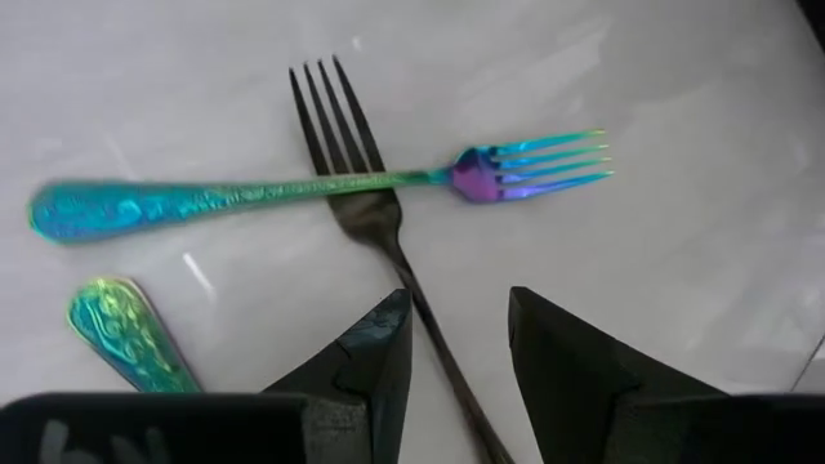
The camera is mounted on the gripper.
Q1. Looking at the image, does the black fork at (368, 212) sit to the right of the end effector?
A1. No

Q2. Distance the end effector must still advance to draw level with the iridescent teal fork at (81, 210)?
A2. Still 0.028 metres.

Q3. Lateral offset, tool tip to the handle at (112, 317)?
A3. For the handle at (112, 317): 0.104 metres to the left.

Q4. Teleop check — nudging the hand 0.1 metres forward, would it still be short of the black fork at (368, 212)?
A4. No

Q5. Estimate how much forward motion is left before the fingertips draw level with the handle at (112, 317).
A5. Around 0.015 metres to go.

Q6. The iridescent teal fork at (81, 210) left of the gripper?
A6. Yes

